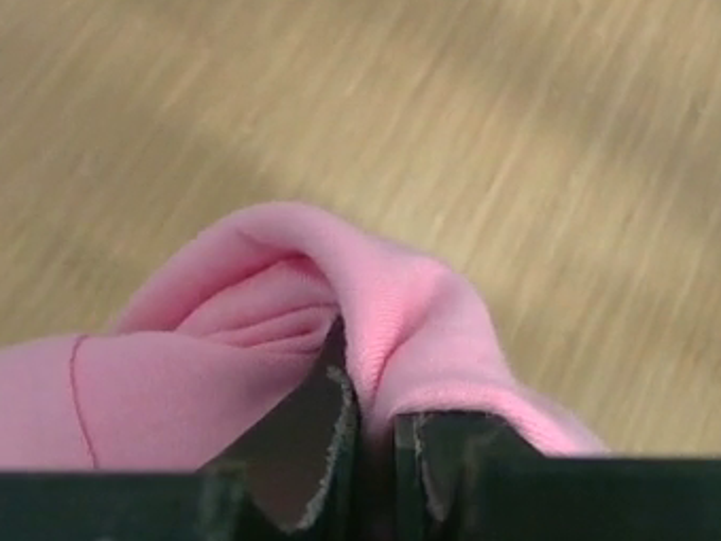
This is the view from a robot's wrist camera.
What's the distance from the claw tips to the pink cloth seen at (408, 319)? A rough figure will do. Spell it out.
two centimetres

